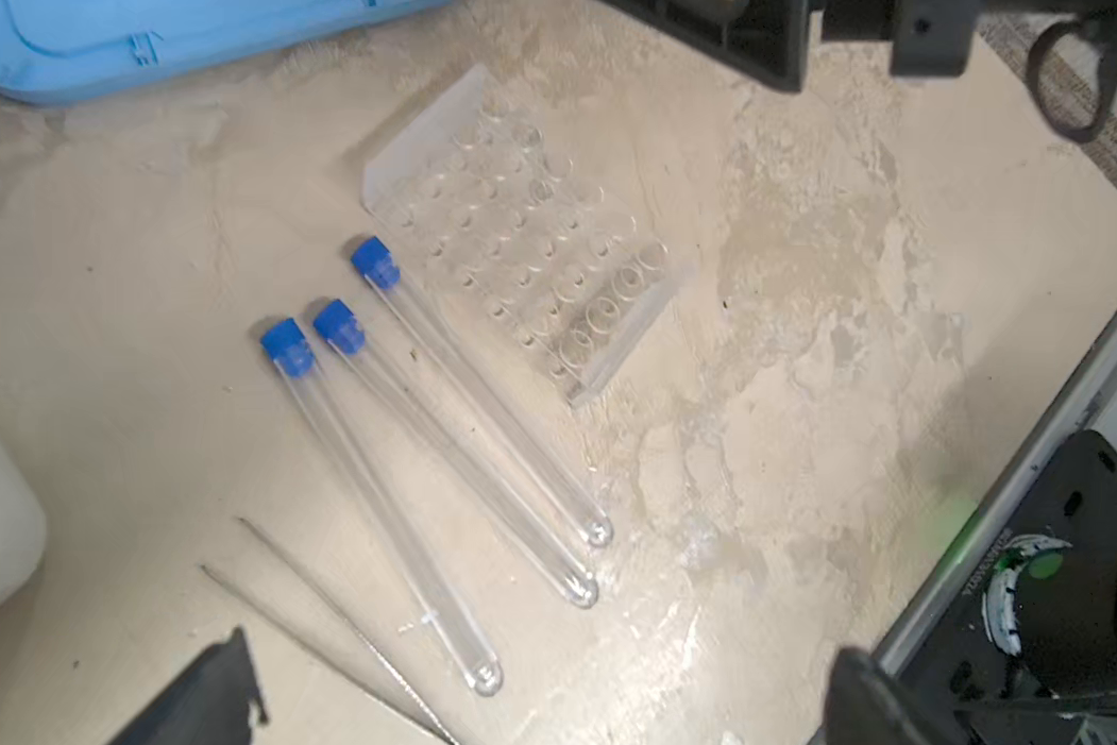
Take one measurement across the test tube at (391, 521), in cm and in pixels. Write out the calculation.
Physical span: about 16.3 cm
Edges: (273, 326), (495, 692)
Span in the image = sqrt((495 - 273)^2 + (692 - 326)^2) = 428 px
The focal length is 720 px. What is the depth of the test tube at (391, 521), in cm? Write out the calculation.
Distance = focal length * physical span / span in the image = 720 * 16.3 / 428 = 27.4 cm
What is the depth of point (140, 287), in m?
0.30
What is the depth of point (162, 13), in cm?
33.1
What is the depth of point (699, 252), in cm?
36.7
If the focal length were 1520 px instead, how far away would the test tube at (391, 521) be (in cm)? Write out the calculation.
Distance = focal length * physical span / span in the image = 1520 * 16.3 / 428 = 57.9 cm
